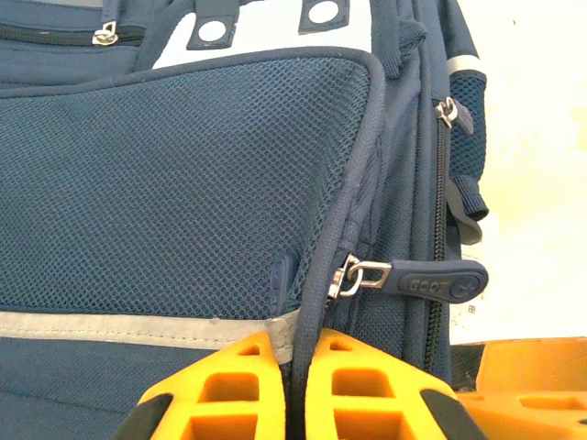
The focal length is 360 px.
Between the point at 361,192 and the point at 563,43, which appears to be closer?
the point at 361,192

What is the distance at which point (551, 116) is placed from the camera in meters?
0.318

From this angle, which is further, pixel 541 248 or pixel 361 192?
pixel 541 248

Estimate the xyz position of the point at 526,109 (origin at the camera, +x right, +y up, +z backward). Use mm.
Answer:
(211, 96, -314)

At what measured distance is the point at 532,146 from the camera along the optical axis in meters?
0.305

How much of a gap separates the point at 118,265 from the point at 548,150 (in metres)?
0.347

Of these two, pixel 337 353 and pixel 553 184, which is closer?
pixel 337 353

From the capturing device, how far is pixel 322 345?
8.1cm

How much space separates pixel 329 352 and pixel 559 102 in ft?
1.205

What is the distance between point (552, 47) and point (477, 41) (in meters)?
0.081

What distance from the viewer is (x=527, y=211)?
0.946ft

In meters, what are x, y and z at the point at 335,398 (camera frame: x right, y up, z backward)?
(0.008, -0.031, -0.061)

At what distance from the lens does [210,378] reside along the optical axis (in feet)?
0.225

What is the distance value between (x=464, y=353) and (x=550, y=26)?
358 mm

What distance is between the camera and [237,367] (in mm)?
72

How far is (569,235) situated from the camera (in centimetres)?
29.0

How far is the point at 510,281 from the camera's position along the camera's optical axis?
0.269 meters
